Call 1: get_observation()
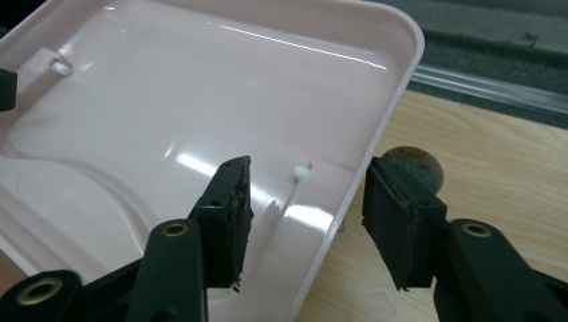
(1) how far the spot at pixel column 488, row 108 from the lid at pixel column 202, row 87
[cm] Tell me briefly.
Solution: Approximately 105 centimetres.
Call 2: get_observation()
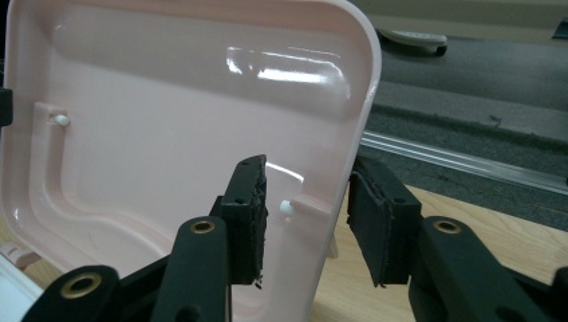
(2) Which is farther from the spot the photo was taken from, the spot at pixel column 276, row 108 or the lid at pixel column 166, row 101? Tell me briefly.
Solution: The lid at pixel column 166, row 101, by depth.
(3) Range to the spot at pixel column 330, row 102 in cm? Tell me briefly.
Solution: Looks like 13 centimetres.
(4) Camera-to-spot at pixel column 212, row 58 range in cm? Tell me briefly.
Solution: Somewhere near 16 centimetres.
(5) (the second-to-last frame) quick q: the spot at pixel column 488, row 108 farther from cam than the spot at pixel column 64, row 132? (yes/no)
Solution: yes
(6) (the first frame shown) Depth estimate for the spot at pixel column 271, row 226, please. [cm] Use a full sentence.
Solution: The camera is 12 centimetres from the spot at pixel column 271, row 226.
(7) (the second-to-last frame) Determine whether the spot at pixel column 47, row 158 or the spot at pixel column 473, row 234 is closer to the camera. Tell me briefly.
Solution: That would be the spot at pixel column 473, row 234.
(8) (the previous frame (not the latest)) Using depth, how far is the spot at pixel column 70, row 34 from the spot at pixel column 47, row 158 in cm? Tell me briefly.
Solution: 9 centimetres
